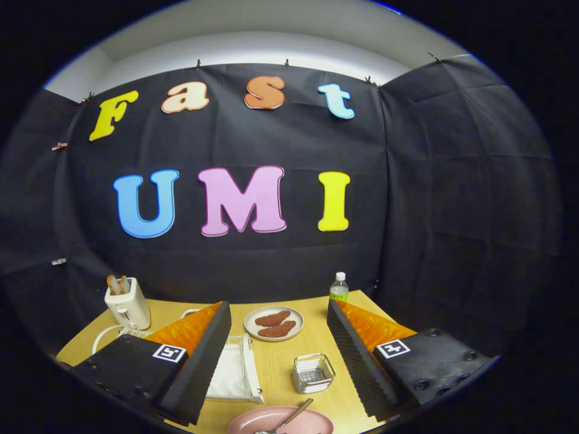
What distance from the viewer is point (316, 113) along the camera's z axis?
840 millimetres

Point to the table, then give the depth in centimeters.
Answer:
[312,343], 45.7 centimeters

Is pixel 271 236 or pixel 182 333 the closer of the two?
pixel 182 333

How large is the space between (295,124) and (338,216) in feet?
1.715

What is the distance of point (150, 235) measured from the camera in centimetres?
65.8

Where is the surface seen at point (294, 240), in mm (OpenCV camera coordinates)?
(20, 113, 833)

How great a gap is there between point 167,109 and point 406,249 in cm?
137.4

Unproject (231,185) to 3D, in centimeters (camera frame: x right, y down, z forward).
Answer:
(-22.7, -14.3, 75.3)

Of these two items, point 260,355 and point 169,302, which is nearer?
point 260,355

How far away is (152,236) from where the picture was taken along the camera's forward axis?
2.172 feet

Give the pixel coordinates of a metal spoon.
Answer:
(292,416)

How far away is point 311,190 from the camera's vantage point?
2.782 feet

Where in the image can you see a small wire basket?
(313, 372)

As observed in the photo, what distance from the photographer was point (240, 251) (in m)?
0.770

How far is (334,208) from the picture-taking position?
0.883 metres

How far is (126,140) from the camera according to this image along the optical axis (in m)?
0.590

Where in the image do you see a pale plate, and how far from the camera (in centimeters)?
(274,323), 54.5 centimeters

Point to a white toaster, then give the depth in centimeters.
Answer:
(128,304), 38.6 centimeters

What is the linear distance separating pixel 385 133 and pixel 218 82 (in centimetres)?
94.2

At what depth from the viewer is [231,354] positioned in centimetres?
38.5

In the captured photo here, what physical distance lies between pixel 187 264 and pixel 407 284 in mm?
1036

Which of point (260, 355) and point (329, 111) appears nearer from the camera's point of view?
point (260, 355)

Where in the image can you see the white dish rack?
(236, 375)
